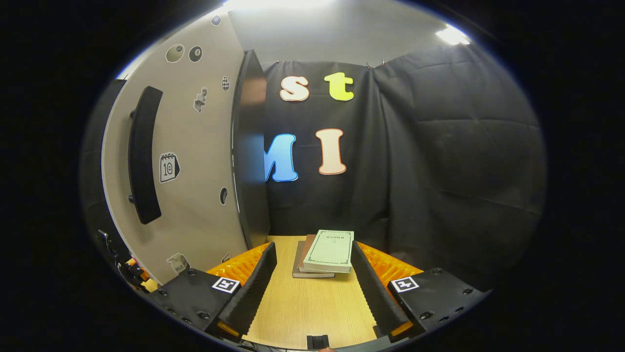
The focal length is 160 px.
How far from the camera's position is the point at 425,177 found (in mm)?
607

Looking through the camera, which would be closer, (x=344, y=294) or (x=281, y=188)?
(x=344, y=294)

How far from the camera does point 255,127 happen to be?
1.731 ft

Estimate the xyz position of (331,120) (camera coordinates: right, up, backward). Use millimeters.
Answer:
(110, 403, -858)

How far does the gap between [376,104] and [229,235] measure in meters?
1.039

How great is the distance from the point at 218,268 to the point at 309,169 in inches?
31.79

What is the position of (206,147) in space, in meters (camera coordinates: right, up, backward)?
(-0.217, 0.074, -0.254)

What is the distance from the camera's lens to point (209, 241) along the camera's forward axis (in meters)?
0.239

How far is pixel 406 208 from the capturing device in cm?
66.8

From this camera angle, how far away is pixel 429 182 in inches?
22.97

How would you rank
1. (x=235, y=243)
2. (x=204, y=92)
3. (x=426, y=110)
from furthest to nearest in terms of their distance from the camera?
(x=426, y=110) → (x=235, y=243) → (x=204, y=92)

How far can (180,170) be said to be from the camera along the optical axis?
7.07 inches

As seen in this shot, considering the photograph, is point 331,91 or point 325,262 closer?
point 325,262

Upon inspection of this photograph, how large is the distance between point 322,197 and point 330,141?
36.9 centimetres

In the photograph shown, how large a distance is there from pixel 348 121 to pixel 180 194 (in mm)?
904

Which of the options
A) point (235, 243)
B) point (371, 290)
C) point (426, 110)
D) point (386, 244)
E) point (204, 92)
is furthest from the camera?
point (386, 244)

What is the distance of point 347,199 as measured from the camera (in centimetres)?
88.7

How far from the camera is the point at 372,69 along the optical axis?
2.690ft

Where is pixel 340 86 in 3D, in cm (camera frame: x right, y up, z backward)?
(17.8, 70.2, -84.5)

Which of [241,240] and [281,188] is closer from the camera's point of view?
[241,240]

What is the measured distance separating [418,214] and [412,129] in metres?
0.478

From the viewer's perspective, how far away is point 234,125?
34.9cm

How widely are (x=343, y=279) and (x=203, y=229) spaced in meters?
0.508
